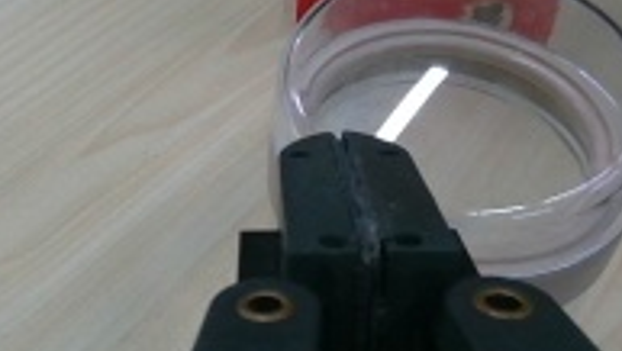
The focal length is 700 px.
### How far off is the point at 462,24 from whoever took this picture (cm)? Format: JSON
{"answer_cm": 17.6}

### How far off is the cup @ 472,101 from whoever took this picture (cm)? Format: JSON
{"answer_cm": 17.4}

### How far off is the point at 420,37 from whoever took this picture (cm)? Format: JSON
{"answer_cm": 17.7}

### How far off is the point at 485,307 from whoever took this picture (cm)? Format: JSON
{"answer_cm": 7.4}

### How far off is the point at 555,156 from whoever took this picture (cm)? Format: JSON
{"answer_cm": 16.8}

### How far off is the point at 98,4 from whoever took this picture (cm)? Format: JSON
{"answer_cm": 33.9}

